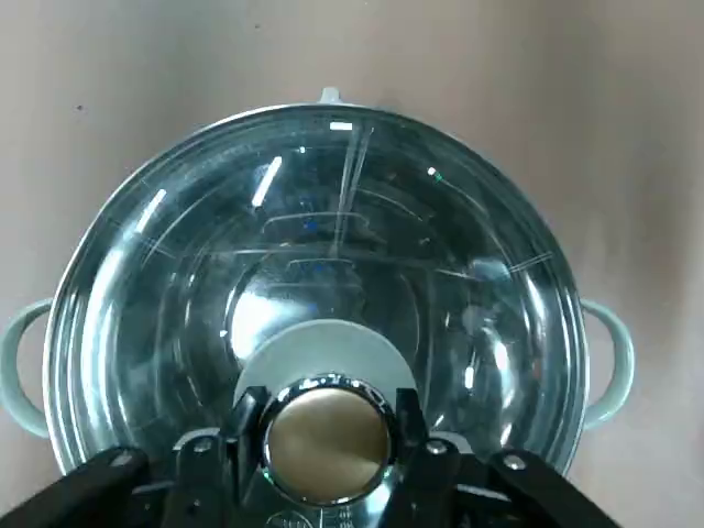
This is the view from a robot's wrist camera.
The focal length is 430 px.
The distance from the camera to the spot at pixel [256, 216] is 9.0 in.
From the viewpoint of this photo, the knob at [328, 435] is 5.3 in away.
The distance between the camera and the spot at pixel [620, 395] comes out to 8.2 in.
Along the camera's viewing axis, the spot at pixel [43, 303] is 7.7 in out.
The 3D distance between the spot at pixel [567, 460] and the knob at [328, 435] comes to 5.4 in.
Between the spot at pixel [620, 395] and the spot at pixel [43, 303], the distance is 11.0 in.
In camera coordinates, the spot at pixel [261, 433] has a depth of 5.2 in.
